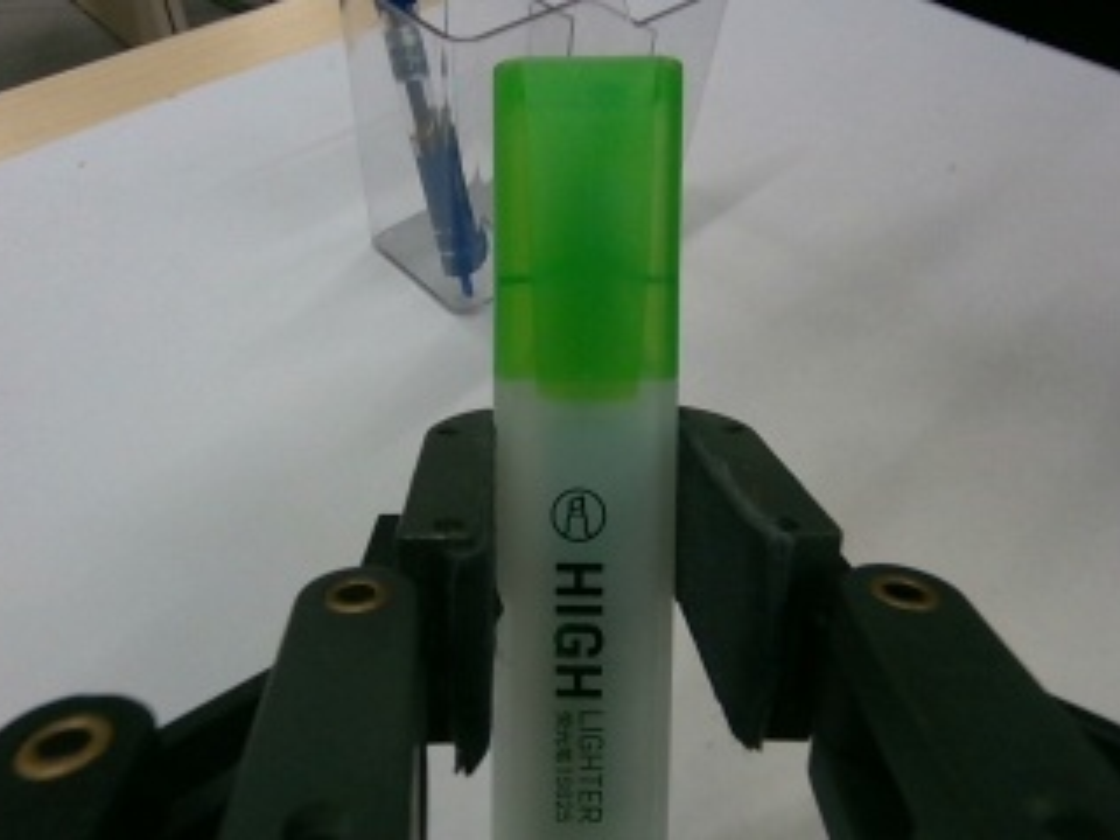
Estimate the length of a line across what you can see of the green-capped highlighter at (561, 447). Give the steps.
Actual size ≈ 1.9 cm
Opposite edges: (500, 447), (675, 448)
Apparent size = √((675 - 500)² + (448 - 447)²) = 175 px
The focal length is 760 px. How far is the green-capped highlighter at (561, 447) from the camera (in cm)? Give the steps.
Depth = focal length · actual size / apparent size = 760 · 1.9 / 175 = 8.3 cm
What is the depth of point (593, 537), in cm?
8.3
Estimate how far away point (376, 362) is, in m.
0.263
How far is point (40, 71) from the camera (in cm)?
166.3
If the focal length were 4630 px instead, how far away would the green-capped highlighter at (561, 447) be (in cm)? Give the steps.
Depth = focal length · actual size / apparent size = 4630 · 1.9 / 175 = 50.3 cm
